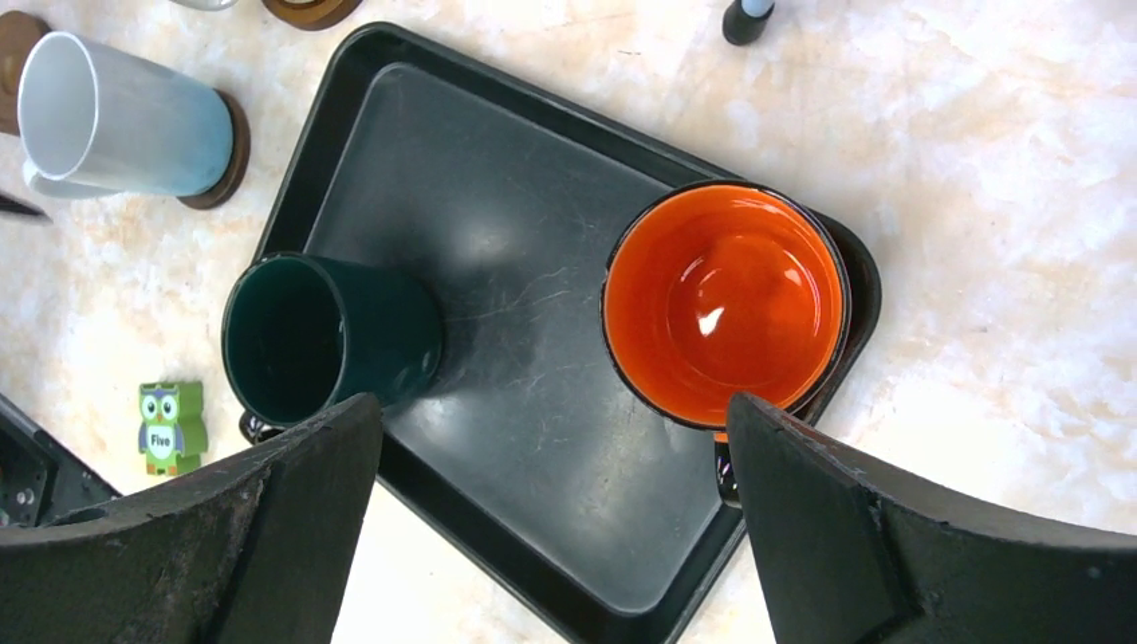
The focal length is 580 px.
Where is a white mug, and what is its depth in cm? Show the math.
Pixel: (124, 124)
Opposite edges: (125, 54), (125, 191)
Span in the image = 191 - 54 = 137 px
Real span ≈ 8.4 cm
Distance = focal length * real span / span in the image = 580 * 8.4 / 137 = 35.6 cm
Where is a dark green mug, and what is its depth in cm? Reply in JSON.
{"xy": [345, 328], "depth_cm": 27.2}
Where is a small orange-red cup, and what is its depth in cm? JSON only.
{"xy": [724, 302], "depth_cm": 28.0}
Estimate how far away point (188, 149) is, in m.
0.385
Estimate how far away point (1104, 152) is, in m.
0.231
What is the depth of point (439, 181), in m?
0.354
